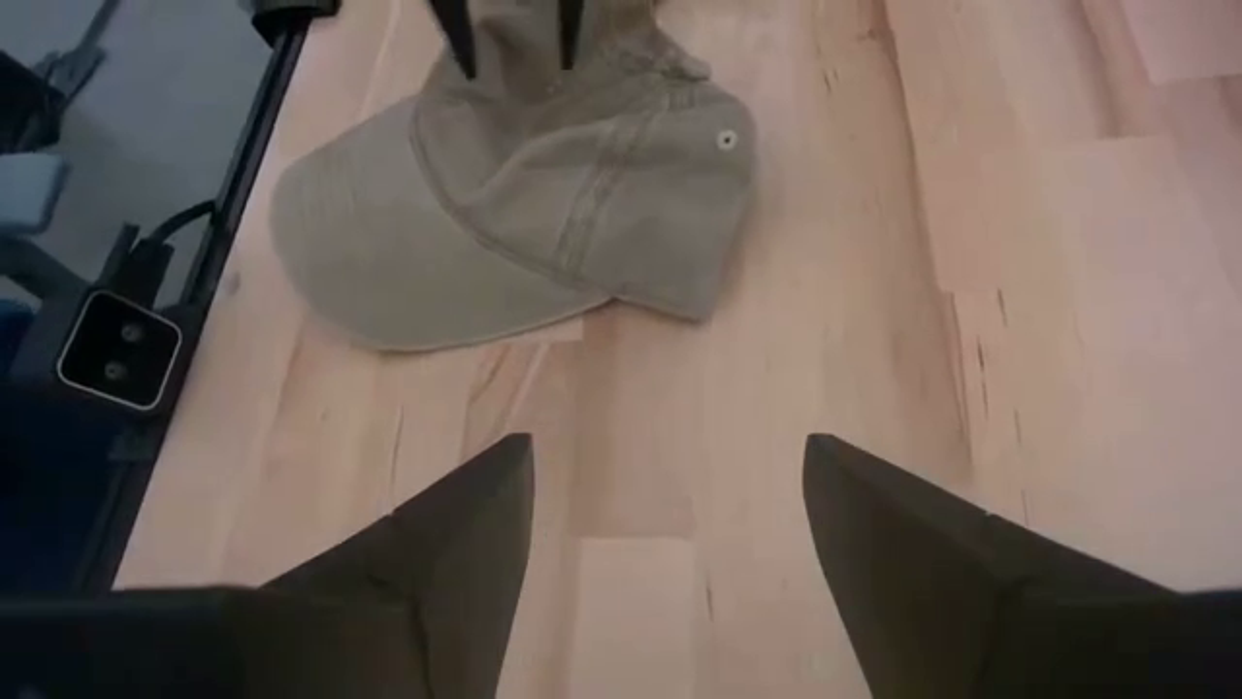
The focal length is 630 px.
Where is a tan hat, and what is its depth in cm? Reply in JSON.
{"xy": [532, 195], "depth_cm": 24.2}
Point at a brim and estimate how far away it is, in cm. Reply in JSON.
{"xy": [391, 270], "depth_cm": 25.9}
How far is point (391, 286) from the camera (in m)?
0.261
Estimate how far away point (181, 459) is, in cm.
27.7
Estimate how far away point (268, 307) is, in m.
0.302
